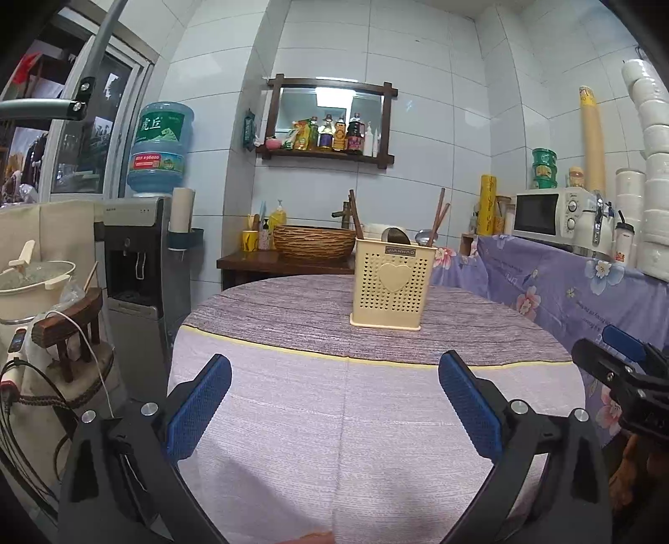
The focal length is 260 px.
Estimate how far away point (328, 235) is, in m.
1.02
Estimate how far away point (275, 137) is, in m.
1.29
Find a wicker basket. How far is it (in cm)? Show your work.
Pixel: (314, 243)
Opposite edges: (311, 259), (313, 227)
Span in the image = sqrt((313 - 311)**2 + (259 - 227)**2) = 32 px
Physical span ~ 13.2 cm
Depth = focal length * physical span / span in the image = 260 * 13.2 / 32 = 107.2 cm
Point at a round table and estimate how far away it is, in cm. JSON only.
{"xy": [293, 419], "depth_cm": 21.9}
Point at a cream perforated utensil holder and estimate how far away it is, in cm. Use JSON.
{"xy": [391, 285], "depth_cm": 43.4}
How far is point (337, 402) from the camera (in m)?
0.25
